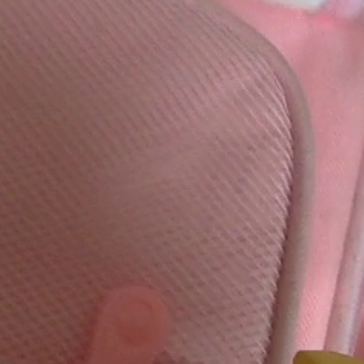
what's the real distance pixel (22, 90) to pixel (118, 304)
Answer in cm. A rough figure will do. Answer in JSON. Answer: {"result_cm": 5}
For this image, determine the depth of pixel (77, 38). Answer in cm. A rough figure will do. Answer in JSON. Answer: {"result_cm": 13}
Looking at this photo, what's the depth of pixel (22, 90), in cm? A rough figure will do. Answer in JSON. Answer: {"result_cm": 12}
